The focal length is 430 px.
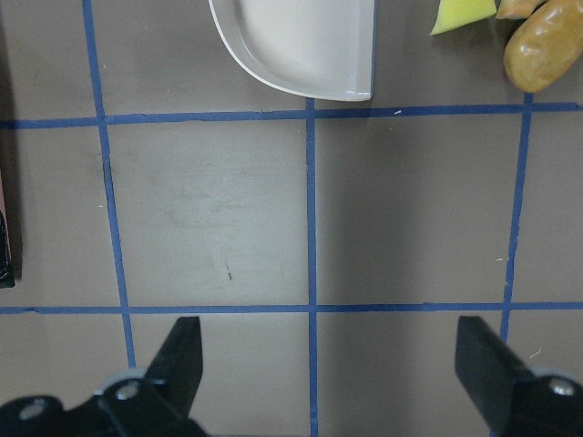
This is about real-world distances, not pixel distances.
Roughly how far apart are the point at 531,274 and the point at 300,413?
0.345 m

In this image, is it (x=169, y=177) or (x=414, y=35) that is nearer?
(x=414, y=35)

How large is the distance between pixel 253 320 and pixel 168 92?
292 mm

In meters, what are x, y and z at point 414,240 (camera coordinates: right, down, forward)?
(0.137, 0.028, 0.508)

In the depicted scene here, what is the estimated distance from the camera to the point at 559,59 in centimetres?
40.2

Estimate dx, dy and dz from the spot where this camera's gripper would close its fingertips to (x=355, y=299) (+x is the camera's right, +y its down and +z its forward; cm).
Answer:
(5.9, 6.3, 37.0)

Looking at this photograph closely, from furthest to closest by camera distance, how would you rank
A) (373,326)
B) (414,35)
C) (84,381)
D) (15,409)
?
1. (84,381)
2. (373,326)
3. (414,35)
4. (15,409)

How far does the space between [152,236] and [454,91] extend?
386 mm

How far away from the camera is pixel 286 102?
0.474 m

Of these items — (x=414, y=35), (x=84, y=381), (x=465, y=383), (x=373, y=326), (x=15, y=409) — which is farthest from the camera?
(x=84, y=381)

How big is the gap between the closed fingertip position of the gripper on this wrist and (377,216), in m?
0.355

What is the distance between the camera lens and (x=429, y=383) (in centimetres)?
55.5

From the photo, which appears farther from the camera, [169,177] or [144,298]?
[144,298]

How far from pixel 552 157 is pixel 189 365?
48.7cm

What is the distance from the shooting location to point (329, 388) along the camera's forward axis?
0.561 metres

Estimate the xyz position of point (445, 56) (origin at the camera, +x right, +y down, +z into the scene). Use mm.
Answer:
(157, -172, 456)

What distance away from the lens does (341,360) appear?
55.1cm

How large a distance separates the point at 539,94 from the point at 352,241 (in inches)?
10.26

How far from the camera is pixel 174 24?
45.9cm

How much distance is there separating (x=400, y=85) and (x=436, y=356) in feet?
1.111

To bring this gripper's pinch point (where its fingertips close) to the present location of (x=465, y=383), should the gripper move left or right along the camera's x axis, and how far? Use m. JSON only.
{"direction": "right", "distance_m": 0.042}

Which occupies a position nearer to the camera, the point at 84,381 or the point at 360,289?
the point at 360,289

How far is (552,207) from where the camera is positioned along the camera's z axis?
492mm

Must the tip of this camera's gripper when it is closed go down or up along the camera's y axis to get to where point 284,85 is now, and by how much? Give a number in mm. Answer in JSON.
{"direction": "up", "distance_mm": 176}

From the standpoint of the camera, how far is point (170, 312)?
54.3 centimetres

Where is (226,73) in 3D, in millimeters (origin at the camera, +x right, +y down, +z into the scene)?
(-80, -159, 469)

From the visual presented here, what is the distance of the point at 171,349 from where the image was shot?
4.67 inches
